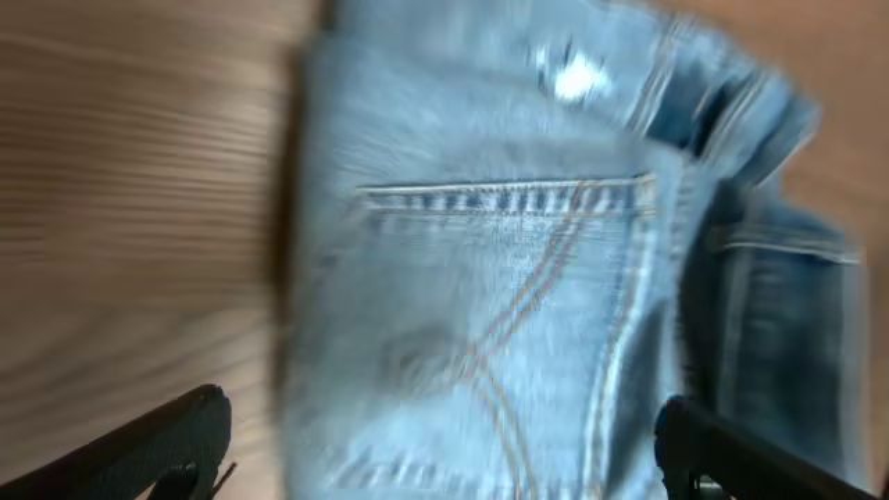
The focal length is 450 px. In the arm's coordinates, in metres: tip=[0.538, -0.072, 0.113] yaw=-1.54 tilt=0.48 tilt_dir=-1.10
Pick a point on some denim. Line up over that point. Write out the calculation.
Denim: pixel (566, 268)
Spot straight below the gripper: (329, 262)
Offset right in the image ≈ 0.131 m
Offset up in the image ≈ -0.018 m
Image right, in the arm's axes = (cos(yaw), sin(yaw)) = (cos(-1.54), sin(-1.54)) = (0.031, -1.000)
Image up, in the arm's axes = (-sin(yaw), cos(yaw)) = (1.000, 0.031)
Move = offset right × image right + offset up × image up = 0.131 × (0.031, -1.000) + (-0.018) × (1.000, 0.031) = (-0.014, -0.132) m
Goal = tip + move = (0.538, -0.072) + (-0.014, -0.132) = (0.524, -0.204) m
Length of the move = √((-0.014)² + (-0.132)²) = 0.133 m
Already lined up (within 0.02 m)? 0.133 ≥ 0.02, so no
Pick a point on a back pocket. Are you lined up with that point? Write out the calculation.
Back pocket: pixel (474, 304)
Spot straight below the gripper: (329, 262)
Offset right in the image ≈ 0.072 m
Offset up in the image ≈ -0.031 m
Image right, in the arm's axes = (cos(yaw), sin(yaw)) = (cos(-1.54), sin(-1.54)) = (0.031, -1.000)
Image up, in the arm's axes = (-sin(yaw), cos(yaw)) = (1.000, 0.031)
Move = offset right × image right + offset up × image up = 0.072 × (0.031, -1.000) + (-0.031) × (1.000, 0.031) = (-0.029, -0.073) m
Goal = tip + move = (0.538, -0.072) + (-0.029, -0.073) = (0.509, -0.145) m
Length of the move = √((-0.029)² + (-0.073)²) = 0.079 m
Lined up (within 0.02 m)? 0.079 ≥ 0.02, so no
